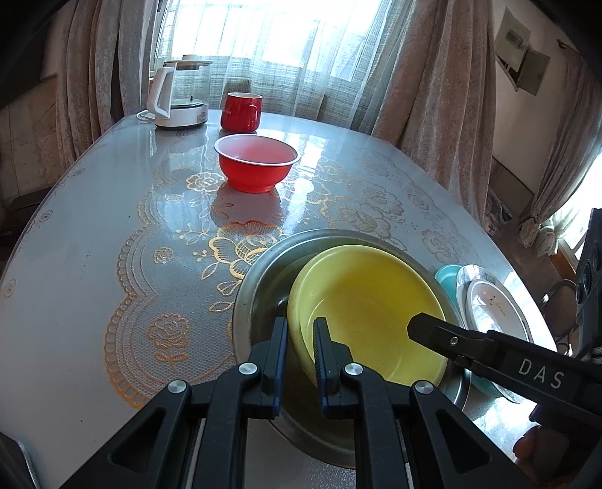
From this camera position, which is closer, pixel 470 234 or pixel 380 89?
pixel 470 234

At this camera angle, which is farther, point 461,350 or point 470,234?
point 470,234

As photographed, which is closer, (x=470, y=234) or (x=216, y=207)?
(x=216, y=207)

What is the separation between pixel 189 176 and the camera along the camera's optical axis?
0.29 metres

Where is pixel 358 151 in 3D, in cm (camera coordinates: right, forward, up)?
(16.2, 56.3, 30.1)

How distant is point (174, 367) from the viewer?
132mm

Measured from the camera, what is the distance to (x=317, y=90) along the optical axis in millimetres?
828

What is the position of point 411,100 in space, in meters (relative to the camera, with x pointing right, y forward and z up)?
(0.510, 0.765, 0.738)

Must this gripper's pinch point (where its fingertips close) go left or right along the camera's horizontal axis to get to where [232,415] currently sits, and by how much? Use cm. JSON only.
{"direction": "left", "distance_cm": 1.9}

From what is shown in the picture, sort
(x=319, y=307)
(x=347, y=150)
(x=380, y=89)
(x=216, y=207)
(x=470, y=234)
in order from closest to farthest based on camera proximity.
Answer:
(x=319, y=307) → (x=216, y=207) → (x=470, y=234) → (x=347, y=150) → (x=380, y=89)

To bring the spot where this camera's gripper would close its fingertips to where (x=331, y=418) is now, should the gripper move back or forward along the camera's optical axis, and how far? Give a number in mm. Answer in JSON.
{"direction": "back", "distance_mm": 67}

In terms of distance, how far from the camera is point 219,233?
0.23 meters

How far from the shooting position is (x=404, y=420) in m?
0.06

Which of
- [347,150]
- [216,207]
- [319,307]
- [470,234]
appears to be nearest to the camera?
[319,307]

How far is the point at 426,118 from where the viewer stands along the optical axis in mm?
754

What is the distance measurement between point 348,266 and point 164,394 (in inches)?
5.44

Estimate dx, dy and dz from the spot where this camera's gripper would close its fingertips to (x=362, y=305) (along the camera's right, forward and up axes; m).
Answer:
(0.048, 0.039, 0.003)

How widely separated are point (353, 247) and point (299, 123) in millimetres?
617

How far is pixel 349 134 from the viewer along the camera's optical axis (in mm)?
687

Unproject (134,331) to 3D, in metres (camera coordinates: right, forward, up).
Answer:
(-0.125, 0.137, -0.052)

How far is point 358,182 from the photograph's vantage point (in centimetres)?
41.2

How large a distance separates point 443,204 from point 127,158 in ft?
2.32

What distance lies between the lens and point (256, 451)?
0.11 meters

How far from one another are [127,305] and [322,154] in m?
0.46

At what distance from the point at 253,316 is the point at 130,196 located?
250 mm

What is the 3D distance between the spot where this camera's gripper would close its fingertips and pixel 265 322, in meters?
0.02

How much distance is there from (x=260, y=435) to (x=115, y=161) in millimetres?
439
